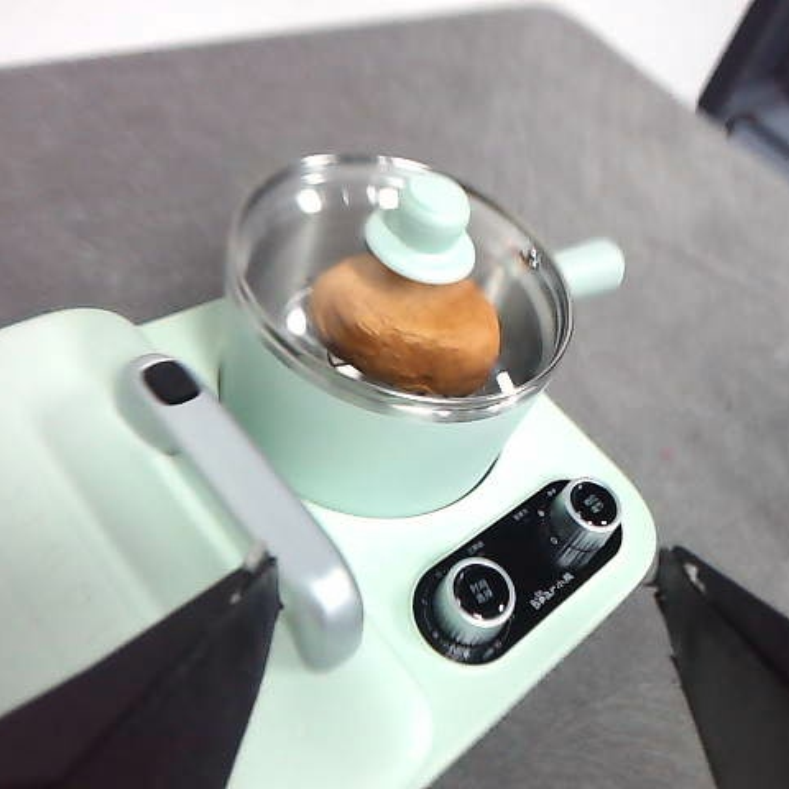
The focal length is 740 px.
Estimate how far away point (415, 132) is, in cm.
69.0
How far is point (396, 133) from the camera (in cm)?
67.9
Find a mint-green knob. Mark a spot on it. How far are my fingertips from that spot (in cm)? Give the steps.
Where the fingertips would meet: at (476, 574), depth ≈ 12.3 cm
Mint-green knob: at (419, 239), depth ≈ 31.3 cm
Forward = object depth − fingertip depth = 31.3 − 12.3 = 19.0 cm
Right of the fingertips ≈ -2.2 cm
Down from the fingertips ≈ -9.5 cm
Total distance = √(forward² + right² + down²) = √(19.0² + (-2.2)² + (-9.5)²) = 21.4 cm
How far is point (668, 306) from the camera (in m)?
0.641
